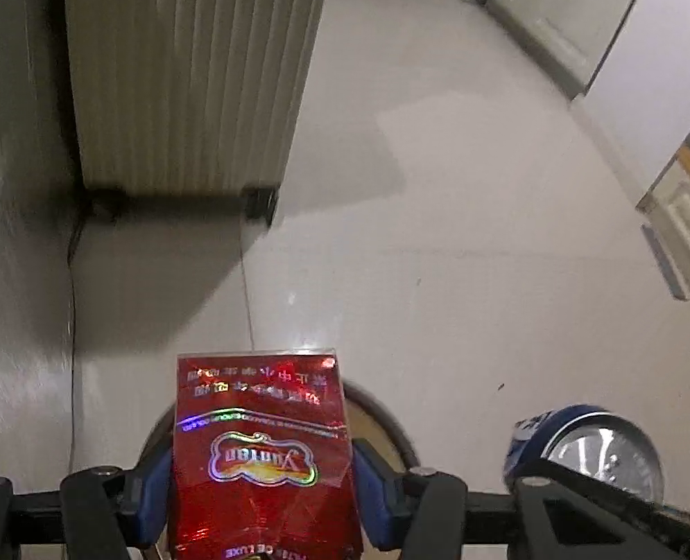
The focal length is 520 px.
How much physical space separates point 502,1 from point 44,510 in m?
2.36

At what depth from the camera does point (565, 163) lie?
1.38 metres

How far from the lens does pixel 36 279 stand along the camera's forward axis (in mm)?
496

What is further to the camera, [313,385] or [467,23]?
[467,23]

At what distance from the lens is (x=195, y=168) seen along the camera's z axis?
79.7 cm

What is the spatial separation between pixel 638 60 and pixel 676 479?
1176 mm

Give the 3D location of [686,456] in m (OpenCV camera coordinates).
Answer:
(0.726, 0.334, 0.859)

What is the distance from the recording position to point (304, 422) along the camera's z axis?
0.14 metres

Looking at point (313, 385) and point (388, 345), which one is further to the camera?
point (388, 345)

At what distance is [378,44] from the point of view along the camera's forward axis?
1530mm

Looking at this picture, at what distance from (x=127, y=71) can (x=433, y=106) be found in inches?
36.42

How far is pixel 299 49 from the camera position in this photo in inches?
26.31

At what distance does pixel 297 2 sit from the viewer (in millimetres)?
609

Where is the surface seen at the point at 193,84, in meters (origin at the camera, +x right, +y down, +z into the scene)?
(-0.204, -0.280, 0.671)

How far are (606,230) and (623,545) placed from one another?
4.393 feet

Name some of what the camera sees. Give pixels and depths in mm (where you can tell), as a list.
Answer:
- shiny red cigarette pack [261, 447]: 133 mm
- thin cable [73, 319]
- beige ribbed suitcase [190, 52]: 630 mm

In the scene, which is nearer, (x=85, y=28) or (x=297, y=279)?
(x=85, y=28)

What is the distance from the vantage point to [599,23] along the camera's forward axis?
1.44 metres
